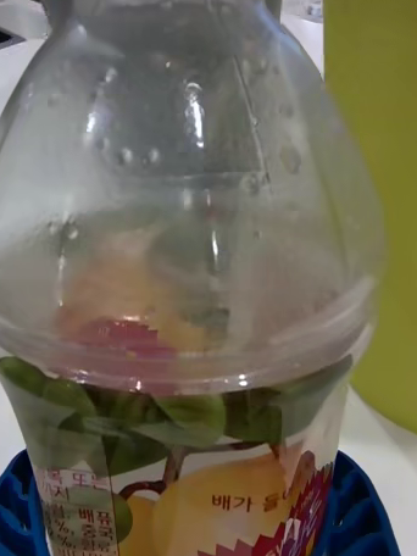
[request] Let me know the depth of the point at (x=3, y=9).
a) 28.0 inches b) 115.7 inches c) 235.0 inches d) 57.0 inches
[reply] b)
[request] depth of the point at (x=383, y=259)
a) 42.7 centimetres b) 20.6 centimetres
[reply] b)
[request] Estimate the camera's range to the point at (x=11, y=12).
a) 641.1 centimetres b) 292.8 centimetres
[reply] b)
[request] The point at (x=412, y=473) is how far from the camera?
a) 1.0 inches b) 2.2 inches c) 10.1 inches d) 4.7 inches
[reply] c)
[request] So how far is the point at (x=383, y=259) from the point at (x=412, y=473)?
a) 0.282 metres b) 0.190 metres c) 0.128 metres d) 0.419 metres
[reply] c)
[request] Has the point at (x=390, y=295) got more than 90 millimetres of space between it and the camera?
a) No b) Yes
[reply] b)
